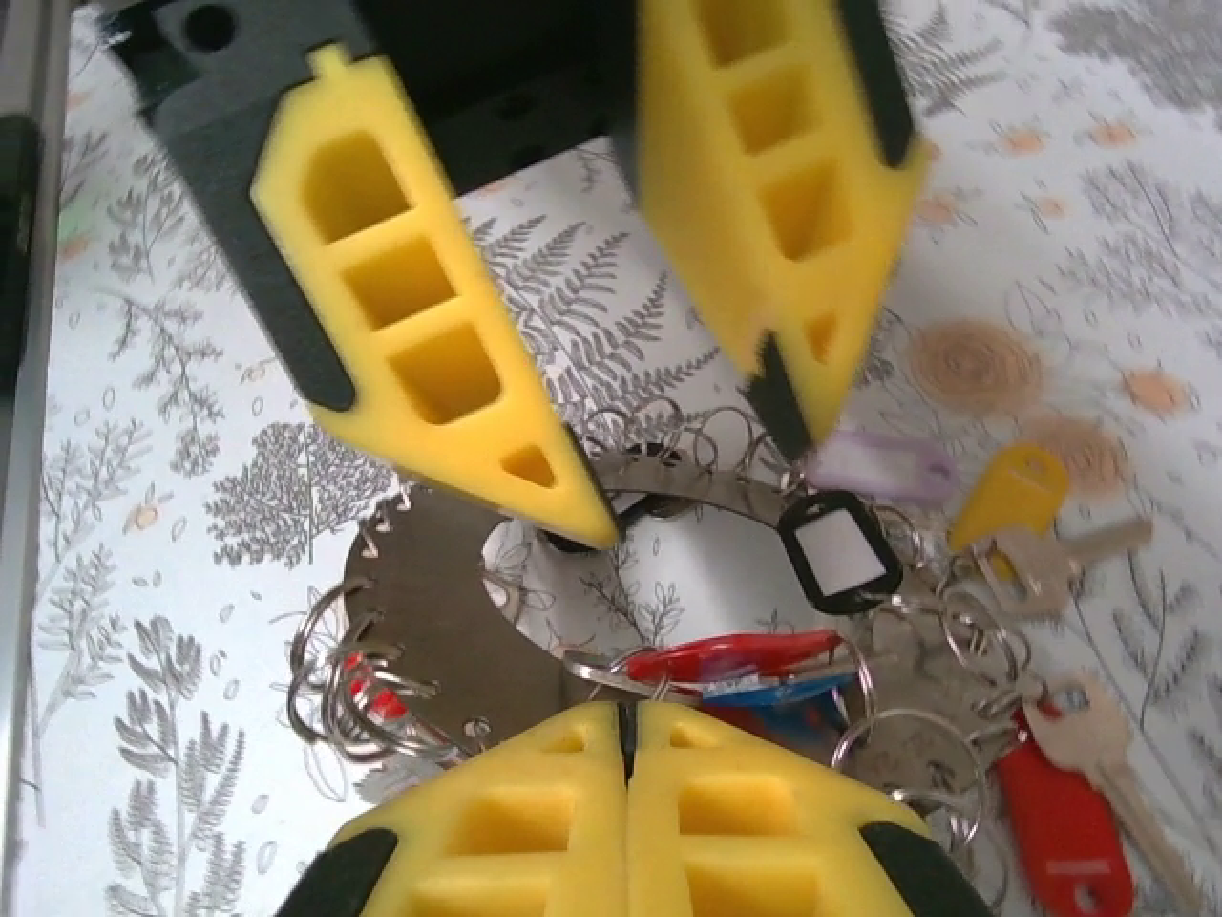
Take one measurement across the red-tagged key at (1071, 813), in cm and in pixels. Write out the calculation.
Real size ~ 2.2 cm
Endpoints: (1013, 829), (1109, 803)
Apparent size = sqrt((1109 - 1013)**2 + (829 - 803)**2) = 99 px
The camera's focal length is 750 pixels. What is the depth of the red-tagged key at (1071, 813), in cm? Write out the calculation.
Distance = focal length * real size / apparent size = 750 * 2.2 / 99 = 16.7 cm
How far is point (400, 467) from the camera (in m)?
0.089
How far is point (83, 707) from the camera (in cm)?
21.2
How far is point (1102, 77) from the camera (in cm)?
32.3
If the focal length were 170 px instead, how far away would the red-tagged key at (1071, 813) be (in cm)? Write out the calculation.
Distance = focal length * real size / apparent size = 170 * 2.2 / 99 = 3.8 cm
